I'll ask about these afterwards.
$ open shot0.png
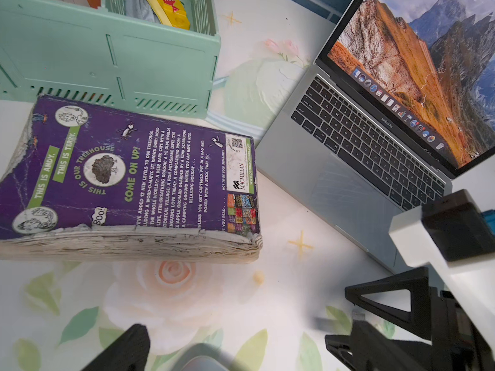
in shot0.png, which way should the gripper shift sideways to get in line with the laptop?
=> right
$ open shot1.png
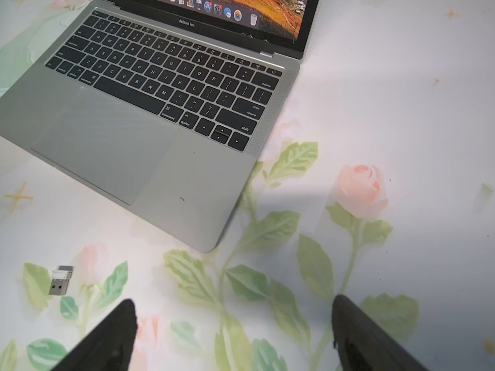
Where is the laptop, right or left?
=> left
